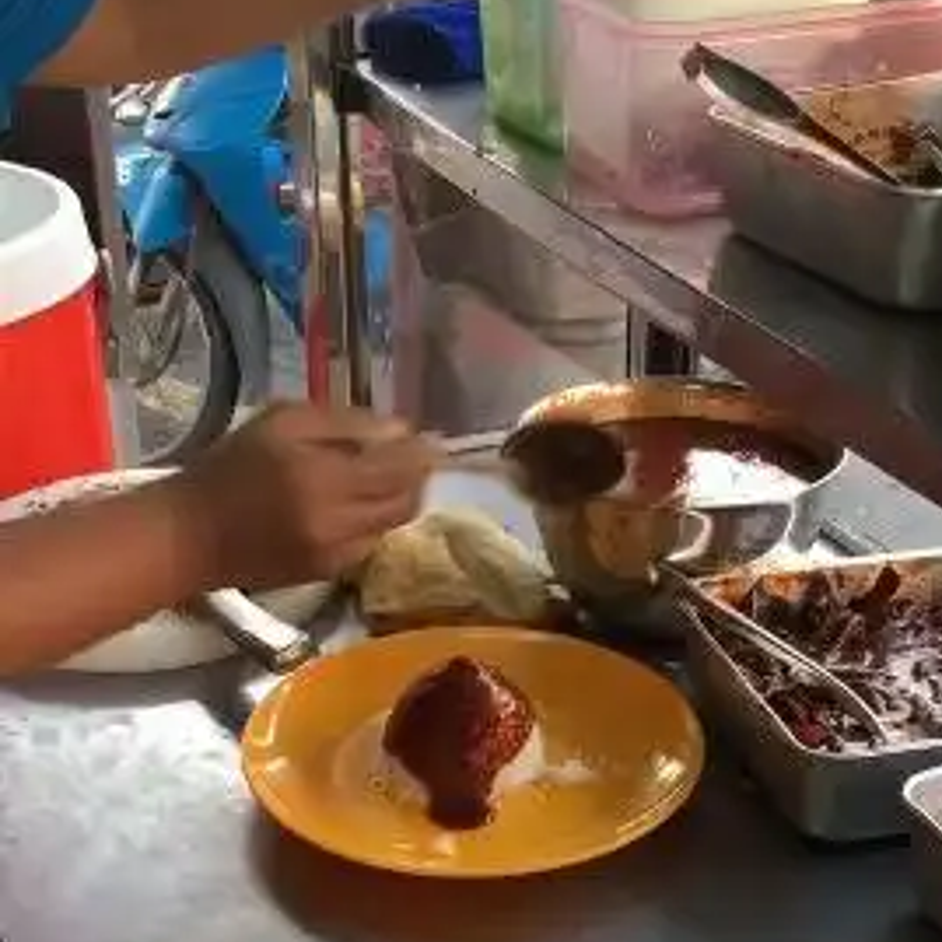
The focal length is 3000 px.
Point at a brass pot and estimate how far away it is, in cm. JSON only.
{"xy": [667, 527], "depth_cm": 183.4}
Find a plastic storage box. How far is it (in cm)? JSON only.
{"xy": [758, 29], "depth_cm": 174.6}
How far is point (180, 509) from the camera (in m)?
1.568
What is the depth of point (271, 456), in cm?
157.7
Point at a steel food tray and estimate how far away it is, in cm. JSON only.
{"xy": [842, 218], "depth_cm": 158.2}
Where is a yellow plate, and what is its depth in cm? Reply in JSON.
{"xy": [537, 824], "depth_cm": 170.2}
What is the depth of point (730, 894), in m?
1.656
